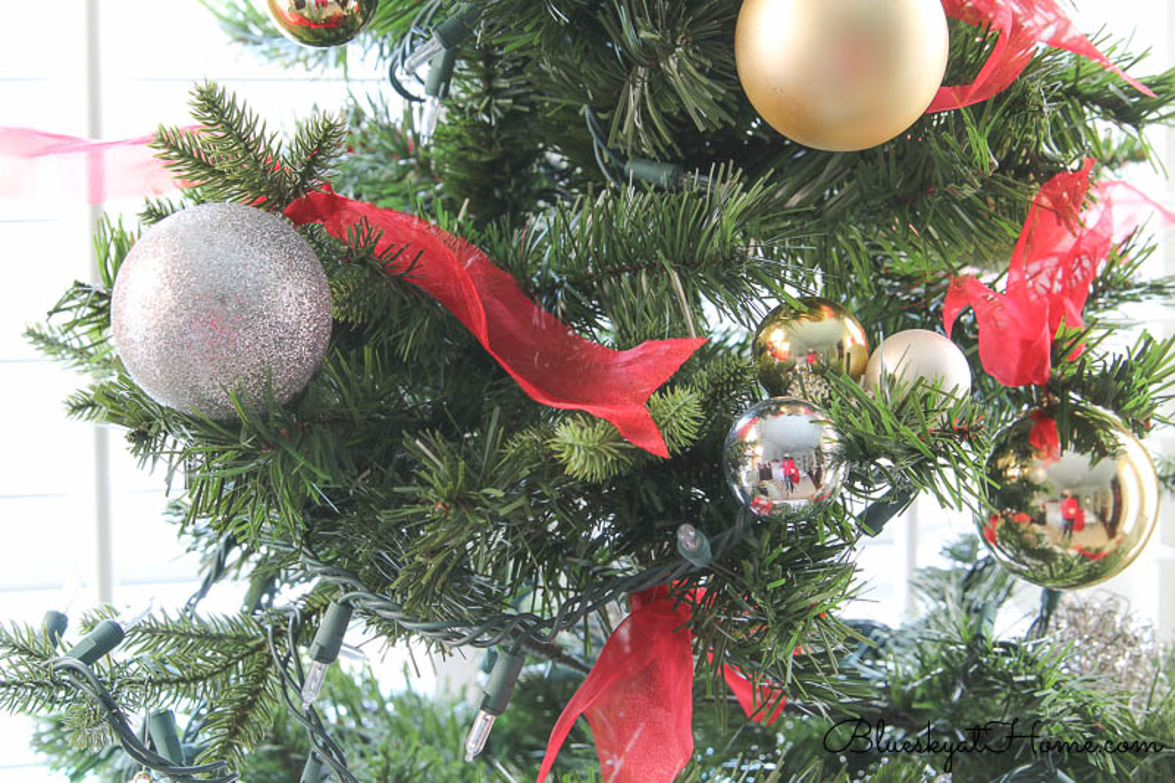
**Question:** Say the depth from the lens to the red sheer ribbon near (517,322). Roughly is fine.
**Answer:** approximately 432 millimeters

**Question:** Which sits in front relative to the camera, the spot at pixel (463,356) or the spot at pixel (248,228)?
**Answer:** the spot at pixel (248,228)

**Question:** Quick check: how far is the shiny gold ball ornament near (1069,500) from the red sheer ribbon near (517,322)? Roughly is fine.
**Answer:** approximately 205 millimeters

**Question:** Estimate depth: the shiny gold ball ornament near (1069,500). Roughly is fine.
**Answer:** approximately 423 millimeters

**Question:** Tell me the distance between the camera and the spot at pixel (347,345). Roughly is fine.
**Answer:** approximately 450 millimeters

